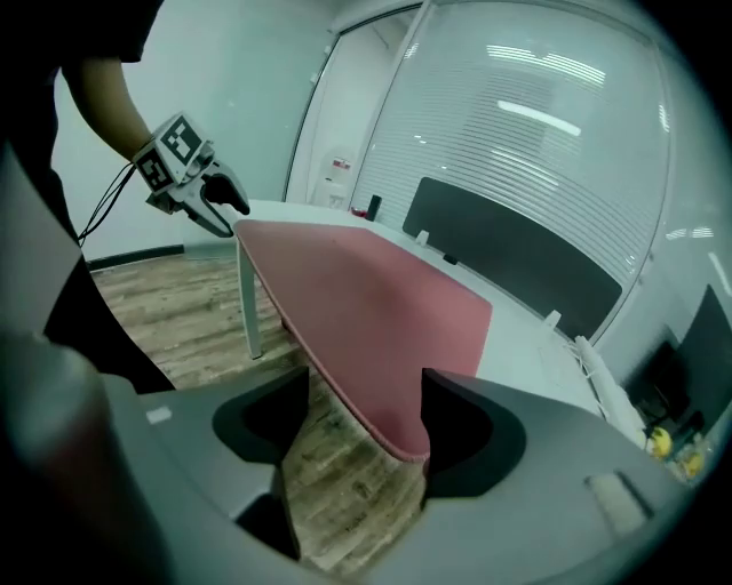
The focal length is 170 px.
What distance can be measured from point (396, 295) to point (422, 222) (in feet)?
1.775

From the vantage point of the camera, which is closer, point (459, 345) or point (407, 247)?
point (459, 345)

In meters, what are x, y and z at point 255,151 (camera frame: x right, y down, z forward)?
(-0.903, -1.106, 1.054)

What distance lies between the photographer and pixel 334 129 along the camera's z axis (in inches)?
58.40

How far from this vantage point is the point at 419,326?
15.1cm

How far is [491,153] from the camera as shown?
16.98 inches

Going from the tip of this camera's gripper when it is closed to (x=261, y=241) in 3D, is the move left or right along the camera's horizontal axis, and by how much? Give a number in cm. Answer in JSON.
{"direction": "left", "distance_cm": 13.7}

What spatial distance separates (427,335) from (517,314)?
0.428 metres

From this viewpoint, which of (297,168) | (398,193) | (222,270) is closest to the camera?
(398,193)

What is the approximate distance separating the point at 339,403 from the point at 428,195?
39.07 inches

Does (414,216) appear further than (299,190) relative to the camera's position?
No

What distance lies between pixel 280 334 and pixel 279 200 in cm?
123.8

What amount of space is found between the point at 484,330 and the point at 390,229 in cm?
63.0

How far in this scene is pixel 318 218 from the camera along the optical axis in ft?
1.747

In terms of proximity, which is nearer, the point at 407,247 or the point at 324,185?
the point at 407,247

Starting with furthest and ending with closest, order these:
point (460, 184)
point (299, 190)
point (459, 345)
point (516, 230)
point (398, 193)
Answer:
point (299, 190)
point (398, 193)
point (460, 184)
point (516, 230)
point (459, 345)

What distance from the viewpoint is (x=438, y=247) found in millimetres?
602

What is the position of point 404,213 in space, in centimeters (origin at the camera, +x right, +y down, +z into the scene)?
(16.3, -31.7, 70.3)

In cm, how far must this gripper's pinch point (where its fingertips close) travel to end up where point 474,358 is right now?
11.3

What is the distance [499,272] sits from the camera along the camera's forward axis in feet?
1.565

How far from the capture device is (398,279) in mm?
220

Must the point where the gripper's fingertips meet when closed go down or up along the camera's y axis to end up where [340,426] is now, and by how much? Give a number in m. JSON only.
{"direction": "down", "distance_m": 0.579}

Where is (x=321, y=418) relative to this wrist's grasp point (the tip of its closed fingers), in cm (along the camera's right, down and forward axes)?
(-19.3, 54.3, 55.1)

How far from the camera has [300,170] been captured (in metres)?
1.554

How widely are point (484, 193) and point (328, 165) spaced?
1.795 meters

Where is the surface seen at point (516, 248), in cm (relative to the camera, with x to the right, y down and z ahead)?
(46.0, -11.7, 42.8)

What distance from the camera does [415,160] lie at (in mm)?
616
